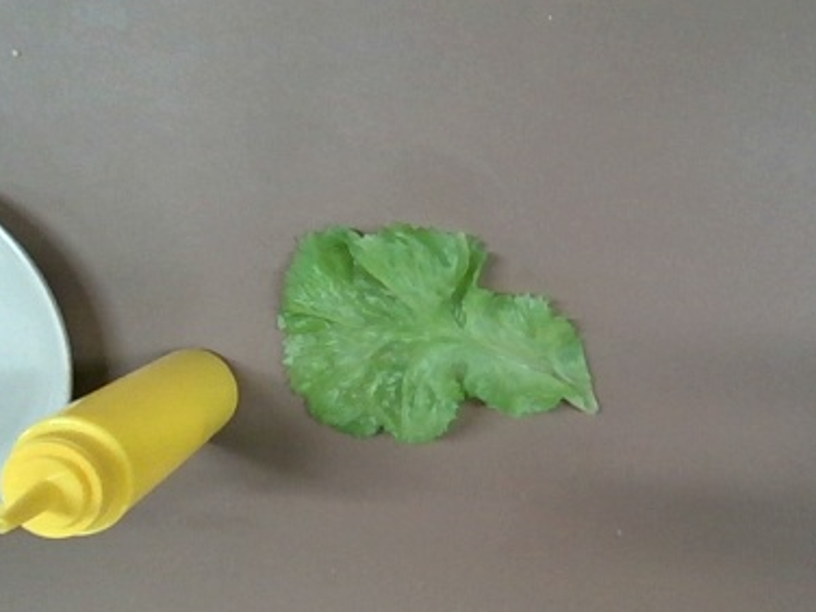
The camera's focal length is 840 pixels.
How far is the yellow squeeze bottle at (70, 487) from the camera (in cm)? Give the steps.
True size ≈ 4.6 cm
Opposite edges: (35, 423), (94, 532)
Apparent size = √((94 − 35)² + (532 − 423)²) = 124 px
Depth = focal length × true size / apparent size = 840 × 4.6 / 124 = 31.2 cm
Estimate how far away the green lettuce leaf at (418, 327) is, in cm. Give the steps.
True size ≈ 14.0 cm
Opposite edges: (285, 351), (550, 304)
Apparent size = √((550 − 285)² + (351 − 304)²) = 269 px
Depth = focal length × true size / apparent size = 840 × 14.0 / 269 = 43.7 cm
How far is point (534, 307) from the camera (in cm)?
42.9
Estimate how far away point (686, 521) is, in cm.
45.9
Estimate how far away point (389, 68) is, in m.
0.413
